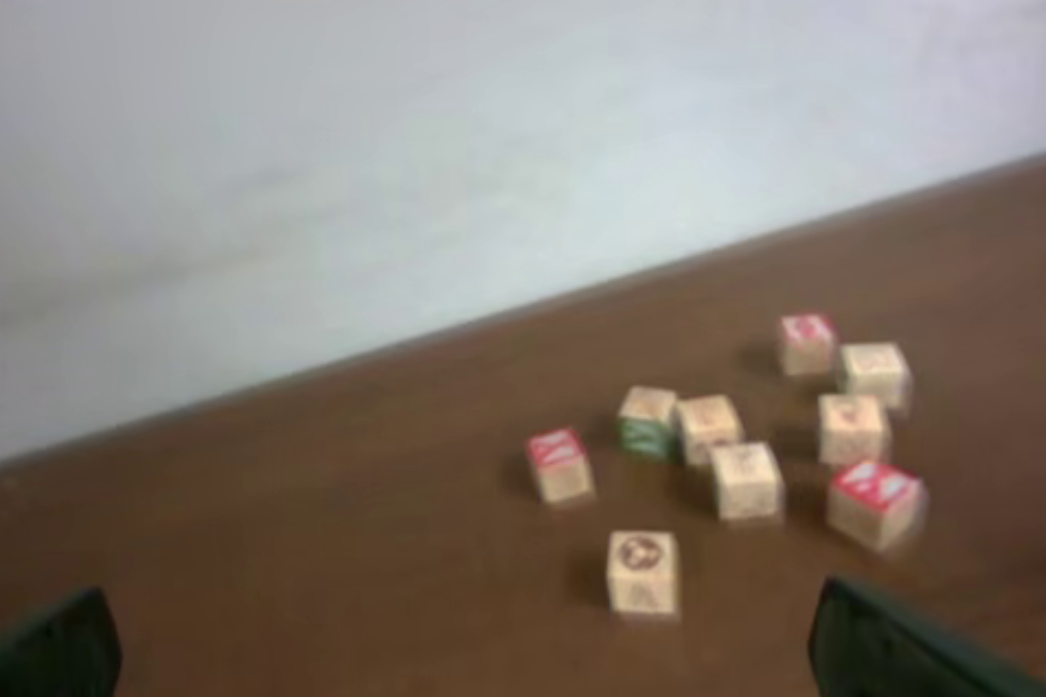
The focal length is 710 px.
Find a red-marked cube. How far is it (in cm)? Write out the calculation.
Pixel: (558, 448)
Opposite edges: (551, 432), (568, 498)
Span in the image = sqrt((568 - 551)^2 + (498 - 432)^2) = 68 px
True span: about 4.2 cm
Depth = focal length * true span / span in the image = 710 * 4.2 / 68 = 43.9 cm
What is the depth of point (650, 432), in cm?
44.6
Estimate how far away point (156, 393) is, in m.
0.632
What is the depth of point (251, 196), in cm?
55.6
